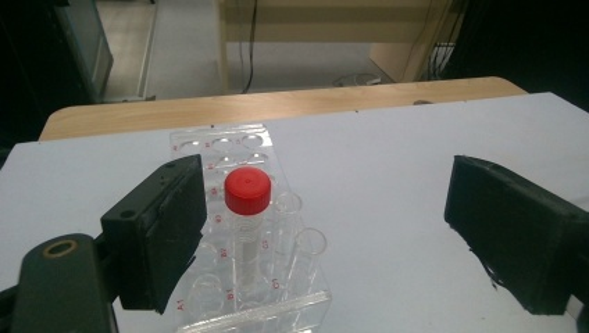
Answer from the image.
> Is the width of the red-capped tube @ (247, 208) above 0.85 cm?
Yes.
